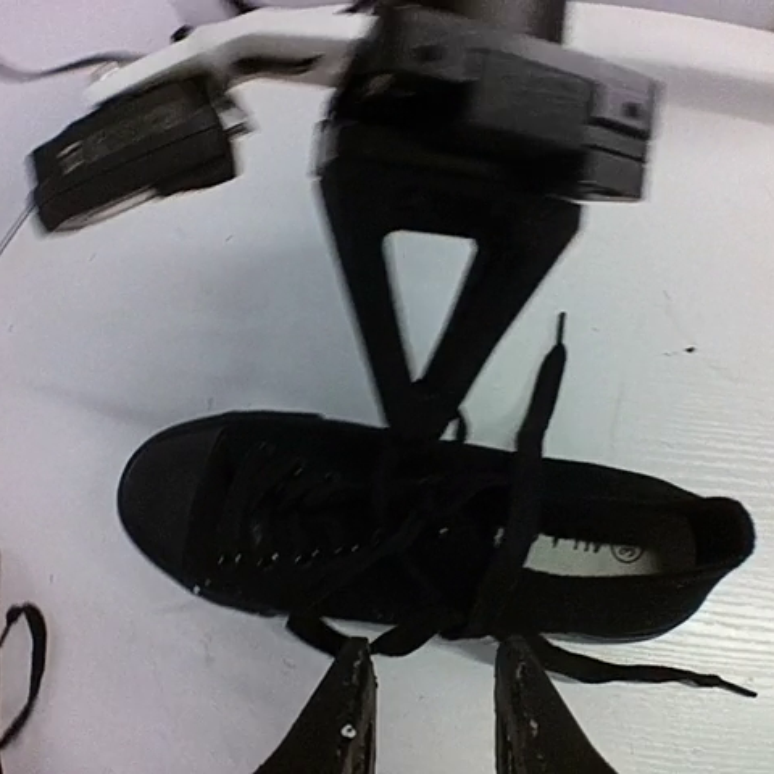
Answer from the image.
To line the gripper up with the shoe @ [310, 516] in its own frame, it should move 5 cm to the left and 4 cm down.
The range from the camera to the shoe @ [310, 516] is 19 cm.
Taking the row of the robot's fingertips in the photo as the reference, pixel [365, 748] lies below it.
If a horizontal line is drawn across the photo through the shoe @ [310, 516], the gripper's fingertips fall below it.
